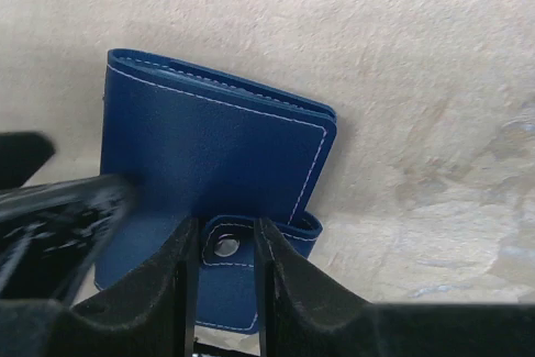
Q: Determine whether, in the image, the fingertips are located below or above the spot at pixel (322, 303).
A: In the image, the fingertips are above the spot at pixel (322, 303).
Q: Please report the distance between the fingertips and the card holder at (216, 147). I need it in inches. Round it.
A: Around 1 inch, I'd say.
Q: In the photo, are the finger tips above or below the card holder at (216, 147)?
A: The finger tips appear below the card holder at (216, 147) in the photo.
